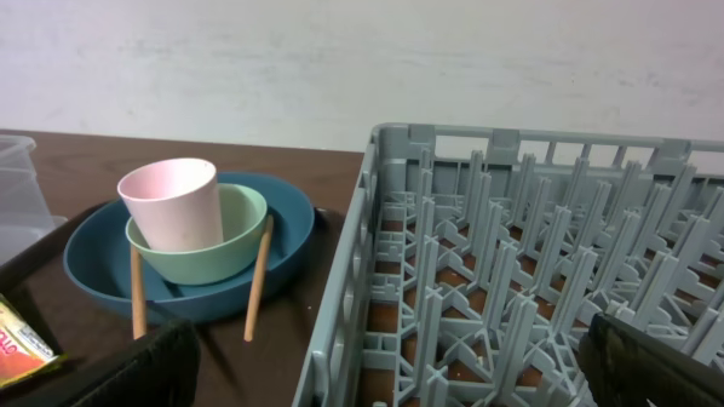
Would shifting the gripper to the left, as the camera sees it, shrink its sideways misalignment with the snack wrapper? Yes.
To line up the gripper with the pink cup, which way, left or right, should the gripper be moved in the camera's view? Left.
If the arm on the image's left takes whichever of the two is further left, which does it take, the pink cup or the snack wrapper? The snack wrapper.
